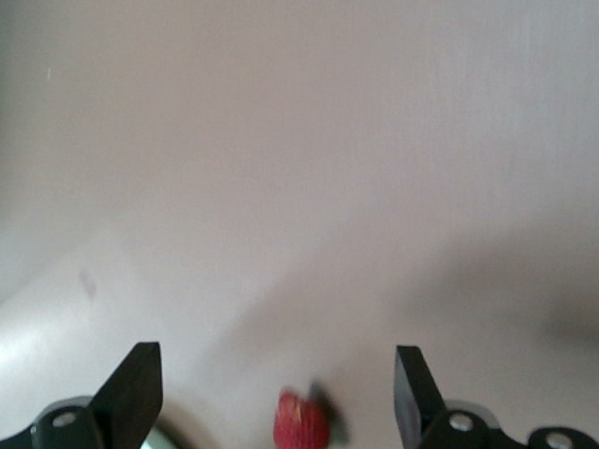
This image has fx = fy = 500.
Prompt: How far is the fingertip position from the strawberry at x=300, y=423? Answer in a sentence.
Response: From the fingertips, the distance to the strawberry at x=300, y=423 comes to 4.6 in.

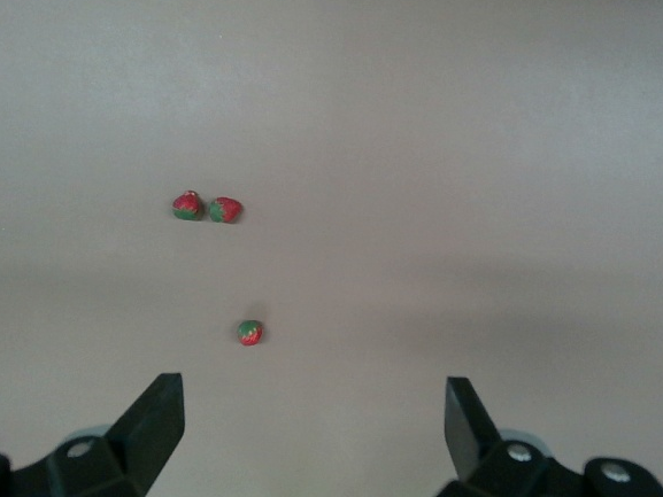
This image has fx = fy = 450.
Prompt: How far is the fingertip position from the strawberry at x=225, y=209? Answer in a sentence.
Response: From the fingertips, the distance to the strawberry at x=225, y=209 comes to 16.8 in.

